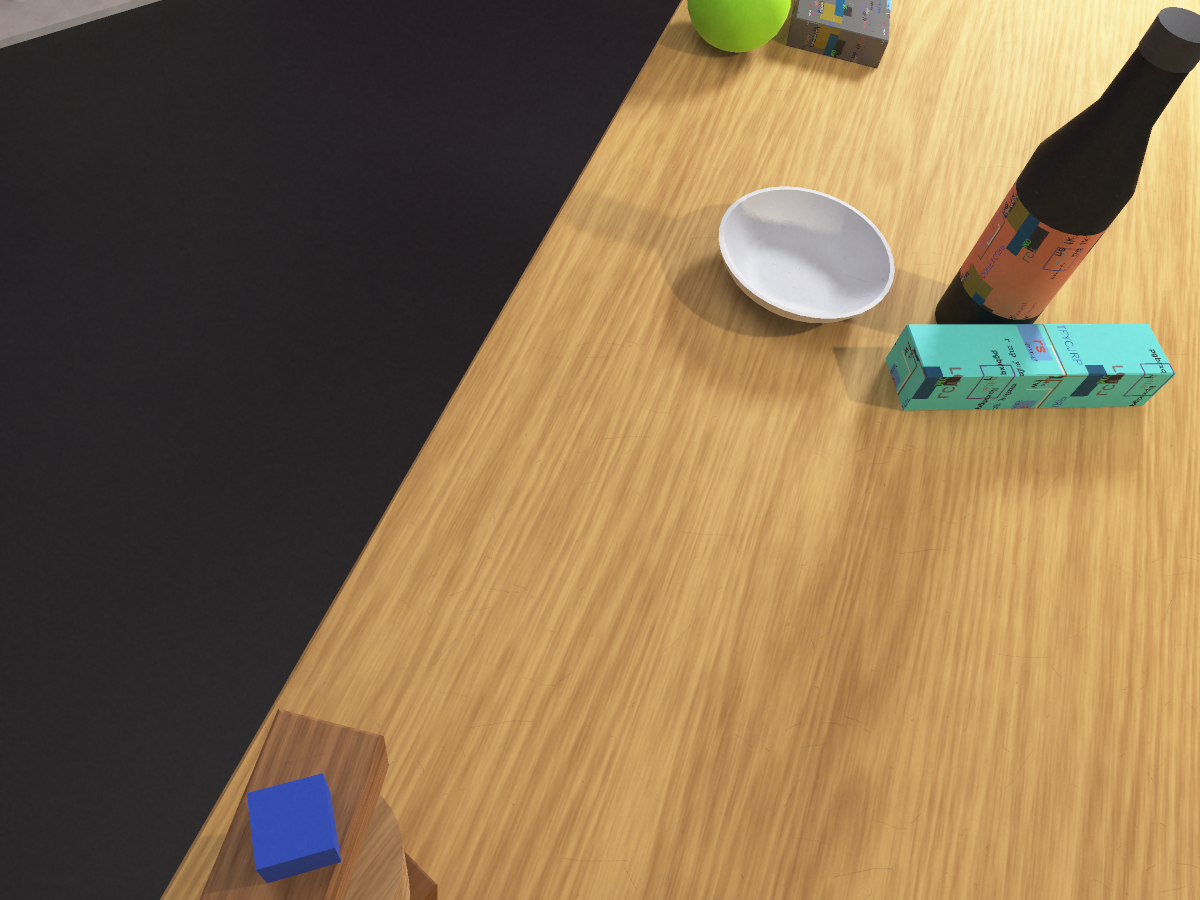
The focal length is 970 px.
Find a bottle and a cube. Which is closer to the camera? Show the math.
Bottle: pixel (1072, 186), depth ~ 54.4 cm
Cube: pixel (293, 828), depth ~ 26.4 cm
Comparison: 26.4 < 54.4
Closer: cube
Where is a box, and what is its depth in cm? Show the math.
Position in the image: (1026, 366)
Edges: (888, 367), (1168, 362)
Apparent span = sqrt((1168 - 888)**2 + (367 - 362)**2) = 280 px
Actual span ~ 18.1 cm
Depth = focal length * actual span / apparent span = 970 * 18.1 / 280 = 62.7 cm
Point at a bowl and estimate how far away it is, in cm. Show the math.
Position in the image: (805, 254)
Edges: (719, 227), (891, 284)
Apparent span = sqrt((891 - 719)**2 + (284 - 227)**2) = 181 px
Actual span ~ 12.1 cm
Depth = focal length * actual span / apparent span = 970 * 12.1 / 181 = 64.8 cm
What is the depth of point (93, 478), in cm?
153.8
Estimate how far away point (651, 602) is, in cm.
52.7
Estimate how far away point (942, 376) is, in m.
0.597
